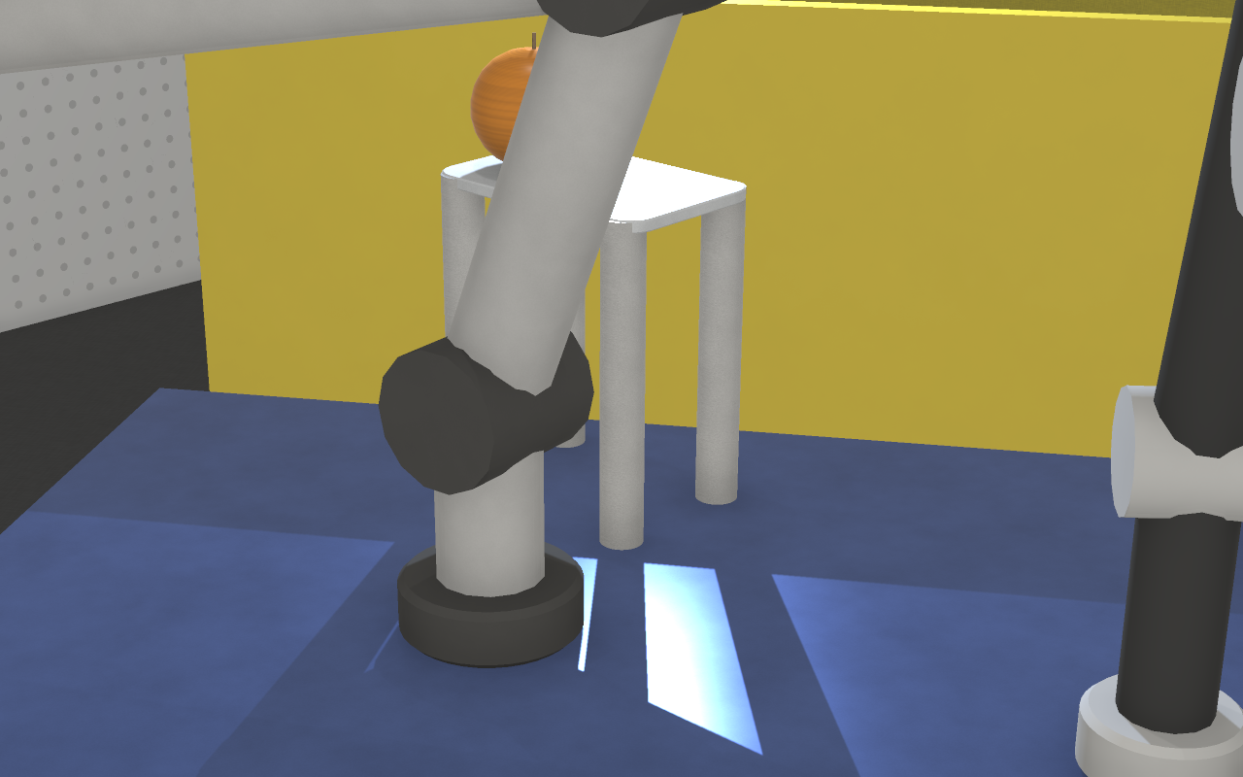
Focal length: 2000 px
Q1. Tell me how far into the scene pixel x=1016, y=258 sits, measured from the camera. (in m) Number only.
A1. 1.48

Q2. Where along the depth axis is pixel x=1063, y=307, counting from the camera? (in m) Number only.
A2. 1.49

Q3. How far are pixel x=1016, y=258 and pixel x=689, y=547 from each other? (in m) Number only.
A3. 0.39

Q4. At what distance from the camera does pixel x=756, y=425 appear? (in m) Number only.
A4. 1.57

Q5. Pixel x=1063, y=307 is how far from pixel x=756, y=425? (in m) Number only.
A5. 0.25

